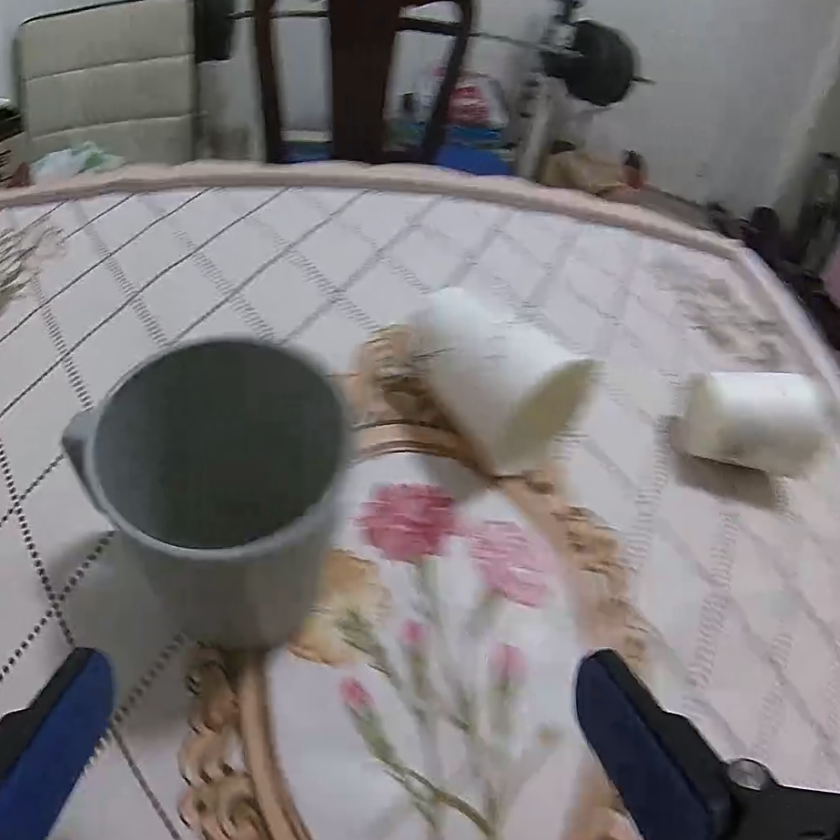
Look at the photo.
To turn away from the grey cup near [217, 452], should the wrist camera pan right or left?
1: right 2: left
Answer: 1
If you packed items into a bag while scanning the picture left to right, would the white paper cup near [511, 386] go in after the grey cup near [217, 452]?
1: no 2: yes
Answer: 2
